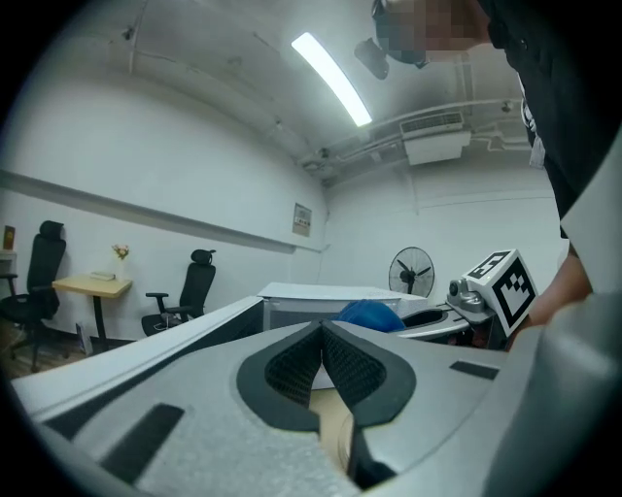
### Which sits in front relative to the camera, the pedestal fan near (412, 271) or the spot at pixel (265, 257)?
the pedestal fan near (412, 271)

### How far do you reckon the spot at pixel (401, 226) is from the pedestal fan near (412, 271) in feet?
2.6 feet

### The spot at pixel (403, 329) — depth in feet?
0.5 feet

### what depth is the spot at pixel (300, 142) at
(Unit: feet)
6.9 feet

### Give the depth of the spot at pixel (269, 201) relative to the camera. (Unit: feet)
6.9 feet

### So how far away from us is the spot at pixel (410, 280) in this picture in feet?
5.7 feet

